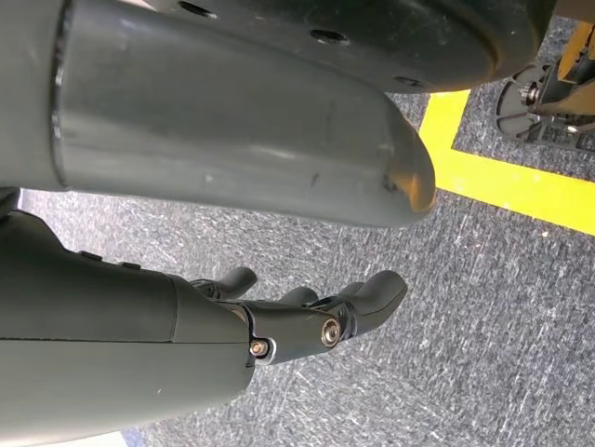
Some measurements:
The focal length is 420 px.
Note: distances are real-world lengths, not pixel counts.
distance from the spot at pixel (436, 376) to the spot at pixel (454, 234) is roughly 8.5 in
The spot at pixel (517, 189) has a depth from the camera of 22.6 in.
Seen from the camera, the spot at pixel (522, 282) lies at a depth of 22.2 in.
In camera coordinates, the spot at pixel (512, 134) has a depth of 22.3 in.
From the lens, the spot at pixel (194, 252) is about 39.5 in away.
